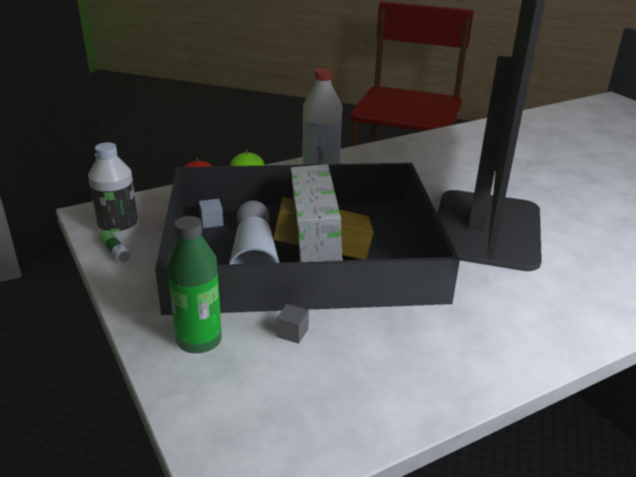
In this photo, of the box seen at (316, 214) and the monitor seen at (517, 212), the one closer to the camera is the box.
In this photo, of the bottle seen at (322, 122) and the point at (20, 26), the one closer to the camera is the bottle seen at (322, 122).
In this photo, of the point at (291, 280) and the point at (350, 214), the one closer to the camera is the point at (291, 280).
